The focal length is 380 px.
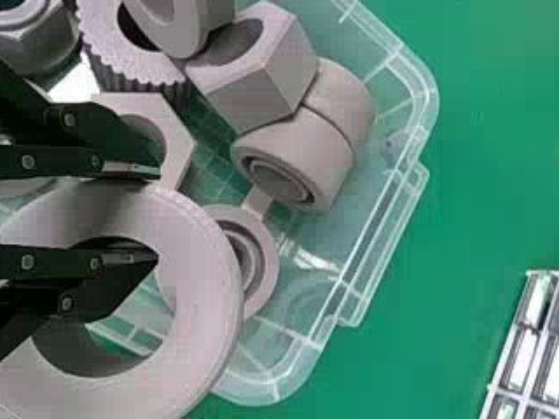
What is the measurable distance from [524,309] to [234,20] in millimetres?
461

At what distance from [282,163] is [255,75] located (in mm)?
65

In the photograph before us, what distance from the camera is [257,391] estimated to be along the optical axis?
222 mm

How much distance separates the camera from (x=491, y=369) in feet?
1.468

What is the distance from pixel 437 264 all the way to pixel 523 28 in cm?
40.4

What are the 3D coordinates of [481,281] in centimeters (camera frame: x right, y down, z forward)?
(25.9, 9.3, 46.1)

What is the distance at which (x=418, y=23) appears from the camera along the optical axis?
0.485m

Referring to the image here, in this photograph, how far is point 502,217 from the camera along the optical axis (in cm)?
48.6

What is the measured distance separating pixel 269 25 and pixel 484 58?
397mm

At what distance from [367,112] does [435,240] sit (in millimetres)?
210

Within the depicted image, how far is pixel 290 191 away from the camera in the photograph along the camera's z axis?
1.114 feet

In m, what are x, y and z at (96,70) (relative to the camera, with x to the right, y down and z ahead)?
(-0.151, -0.116, 0.326)

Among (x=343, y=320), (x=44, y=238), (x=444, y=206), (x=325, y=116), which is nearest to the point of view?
(x=44, y=238)

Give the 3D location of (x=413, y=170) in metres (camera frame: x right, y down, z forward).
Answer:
(0.102, -0.030, 0.281)

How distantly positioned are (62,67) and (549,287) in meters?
0.574

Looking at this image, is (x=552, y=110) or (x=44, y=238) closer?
(x=44, y=238)

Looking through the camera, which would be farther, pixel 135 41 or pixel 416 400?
pixel 416 400

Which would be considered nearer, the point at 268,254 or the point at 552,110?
the point at 268,254

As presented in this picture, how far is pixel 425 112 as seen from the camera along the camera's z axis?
28.8 centimetres

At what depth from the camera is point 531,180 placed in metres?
0.513

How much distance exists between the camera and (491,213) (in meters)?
0.481

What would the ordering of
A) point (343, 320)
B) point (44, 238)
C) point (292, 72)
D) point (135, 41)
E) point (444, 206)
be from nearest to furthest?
point (44, 238) → point (343, 320) → point (292, 72) → point (135, 41) → point (444, 206)

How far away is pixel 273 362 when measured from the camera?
0.248 meters
